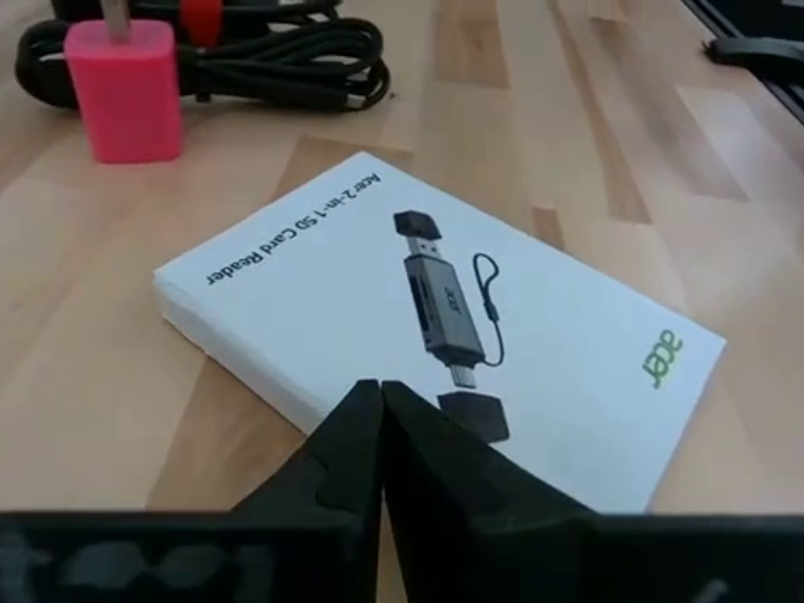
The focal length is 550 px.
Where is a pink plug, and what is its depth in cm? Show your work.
Location: (118, 50)
Edge pixels: (74, 85), (176, 77)
Span in pixels = sqrt((176 - 74)**2 + (85 - 77)**2) = 102 px
True span ~ 3.3 cm
Distance from the camera = focal length * true span / span in pixels = 550 * 3.3 / 102 = 17.8 cm
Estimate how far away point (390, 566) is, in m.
0.113
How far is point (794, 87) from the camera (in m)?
0.313
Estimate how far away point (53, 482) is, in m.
0.119
